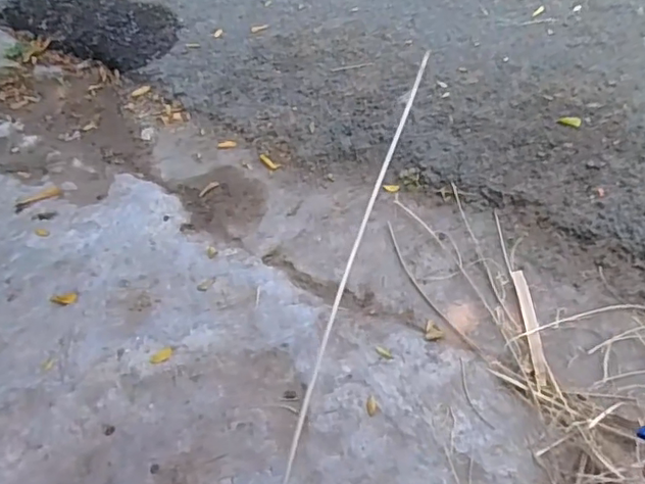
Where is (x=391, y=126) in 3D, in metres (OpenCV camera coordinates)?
(0.187, -0.314, 1.578)

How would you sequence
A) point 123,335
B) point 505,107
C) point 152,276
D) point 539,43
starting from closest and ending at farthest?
point 123,335 < point 152,276 < point 505,107 < point 539,43

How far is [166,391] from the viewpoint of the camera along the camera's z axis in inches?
45.15

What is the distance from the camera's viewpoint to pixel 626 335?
112.5cm

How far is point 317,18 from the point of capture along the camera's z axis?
2018 mm

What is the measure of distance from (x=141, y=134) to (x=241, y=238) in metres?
0.58

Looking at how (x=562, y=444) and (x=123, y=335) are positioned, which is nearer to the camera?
(x=562, y=444)

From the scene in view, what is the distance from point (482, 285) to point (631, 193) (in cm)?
41.1

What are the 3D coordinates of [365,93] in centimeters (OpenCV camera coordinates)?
(12.5, -42.7, 167.3)

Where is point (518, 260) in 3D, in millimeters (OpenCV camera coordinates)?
(434, 42, 1285)

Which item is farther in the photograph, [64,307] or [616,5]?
[616,5]

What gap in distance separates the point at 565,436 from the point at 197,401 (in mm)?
677

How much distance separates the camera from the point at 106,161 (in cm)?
170.5

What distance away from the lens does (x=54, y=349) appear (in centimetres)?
122.1

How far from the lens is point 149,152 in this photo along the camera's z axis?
5.607 ft

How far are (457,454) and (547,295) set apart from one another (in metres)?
0.41

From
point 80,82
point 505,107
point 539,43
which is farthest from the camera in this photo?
point 80,82

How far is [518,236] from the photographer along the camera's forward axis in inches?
51.79

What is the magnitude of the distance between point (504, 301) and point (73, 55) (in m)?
1.73

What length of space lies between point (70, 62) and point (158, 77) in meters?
0.40

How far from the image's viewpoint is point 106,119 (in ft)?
6.11

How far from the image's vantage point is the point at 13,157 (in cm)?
175.4
